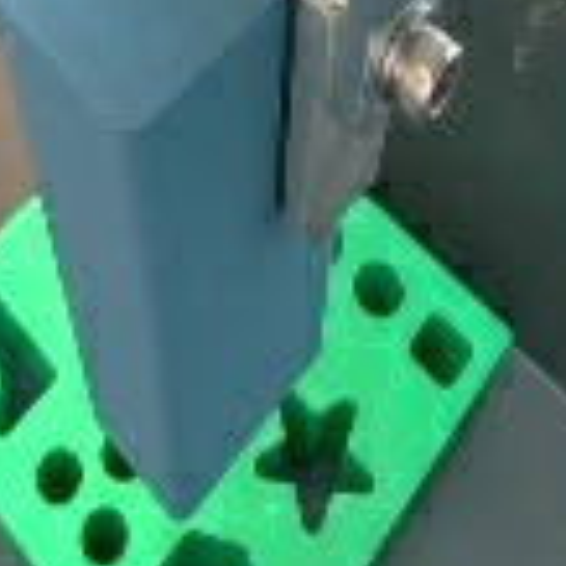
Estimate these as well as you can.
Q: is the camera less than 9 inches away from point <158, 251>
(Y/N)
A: Y
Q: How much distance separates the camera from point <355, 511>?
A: 383 millimetres or so.
